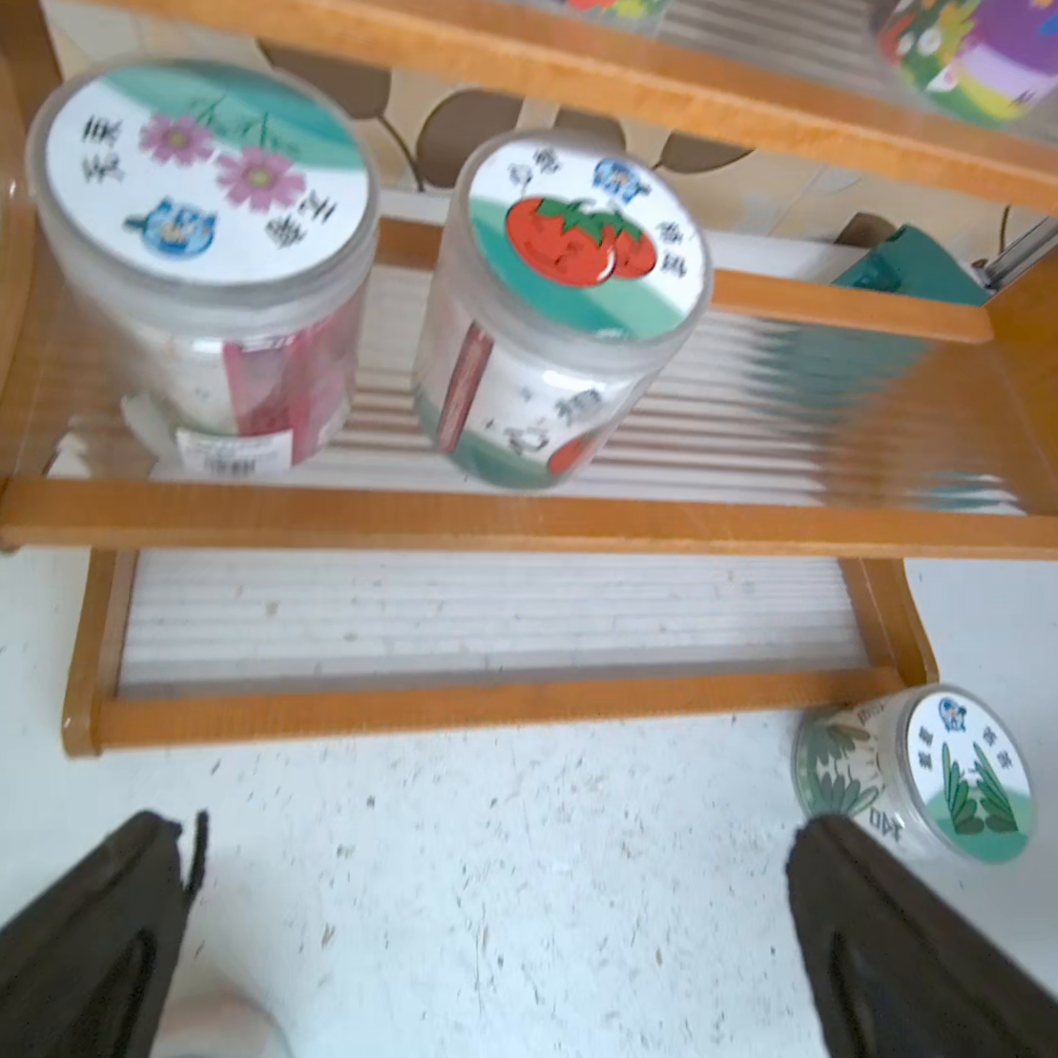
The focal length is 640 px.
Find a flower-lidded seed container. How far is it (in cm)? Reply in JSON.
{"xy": [205, 172], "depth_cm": 16.1}
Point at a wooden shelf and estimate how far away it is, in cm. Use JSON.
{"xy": [519, 516], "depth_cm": 23.6}
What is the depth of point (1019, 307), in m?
0.358
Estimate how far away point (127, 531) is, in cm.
19.7
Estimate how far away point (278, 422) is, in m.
0.200
